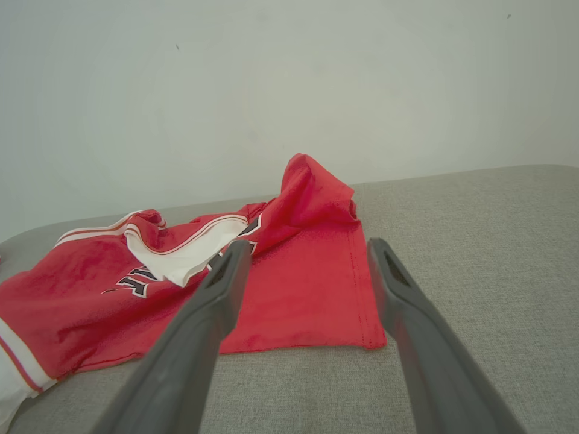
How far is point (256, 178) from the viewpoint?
0.63m

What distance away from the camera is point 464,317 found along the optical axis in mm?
204

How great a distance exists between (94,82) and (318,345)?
65.3cm

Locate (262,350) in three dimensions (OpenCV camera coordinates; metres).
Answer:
(-0.019, 0.098, 0.221)

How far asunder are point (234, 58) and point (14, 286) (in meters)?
0.45

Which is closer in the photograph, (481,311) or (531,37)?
(481,311)

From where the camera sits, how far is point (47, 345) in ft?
0.79

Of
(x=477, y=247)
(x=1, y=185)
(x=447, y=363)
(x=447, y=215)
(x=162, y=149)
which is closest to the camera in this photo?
(x=447, y=363)

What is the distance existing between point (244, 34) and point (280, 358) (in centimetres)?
50.5

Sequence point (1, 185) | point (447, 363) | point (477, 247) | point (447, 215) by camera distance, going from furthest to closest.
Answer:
point (1, 185), point (447, 215), point (477, 247), point (447, 363)

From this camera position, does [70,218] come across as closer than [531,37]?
No

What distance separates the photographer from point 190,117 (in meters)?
0.59

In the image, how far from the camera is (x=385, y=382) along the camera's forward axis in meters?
0.18

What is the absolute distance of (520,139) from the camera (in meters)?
0.49

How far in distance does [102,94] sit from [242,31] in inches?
12.33

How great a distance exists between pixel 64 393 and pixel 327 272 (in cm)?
22.6

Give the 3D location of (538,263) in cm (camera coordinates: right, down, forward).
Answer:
(21.1, 4.0, 22.8)

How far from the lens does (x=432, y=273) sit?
244 millimetres

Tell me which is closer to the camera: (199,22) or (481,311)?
(481,311)

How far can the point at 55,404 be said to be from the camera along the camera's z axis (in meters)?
0.23

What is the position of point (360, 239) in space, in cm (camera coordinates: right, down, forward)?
(7.3, 2.3, 30.0)

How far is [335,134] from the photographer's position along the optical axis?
0.56 meters

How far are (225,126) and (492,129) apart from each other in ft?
1.63
